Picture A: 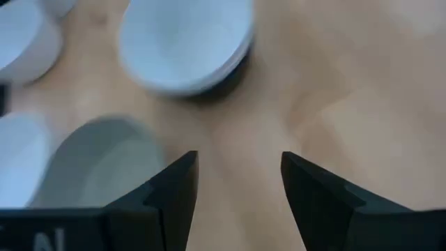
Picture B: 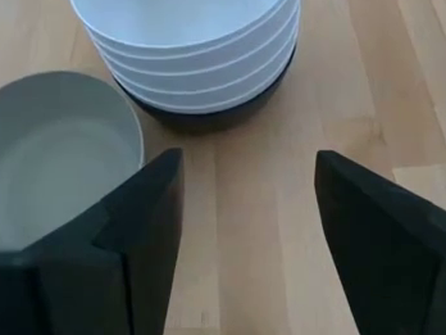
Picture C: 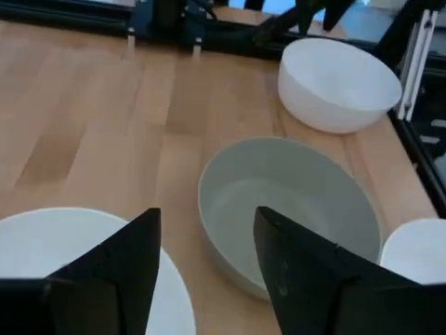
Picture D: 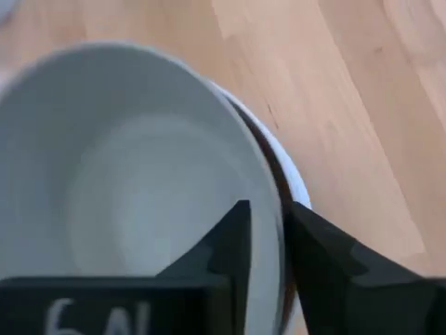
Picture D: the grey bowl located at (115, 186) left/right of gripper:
left
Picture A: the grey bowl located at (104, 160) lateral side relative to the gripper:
left
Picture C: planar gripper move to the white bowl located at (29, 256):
left: 11.8 centimetres, down: 7.6 centimetres
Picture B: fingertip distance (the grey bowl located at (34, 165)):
29.1 centimetres
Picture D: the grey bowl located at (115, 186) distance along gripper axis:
5.7 centimetres
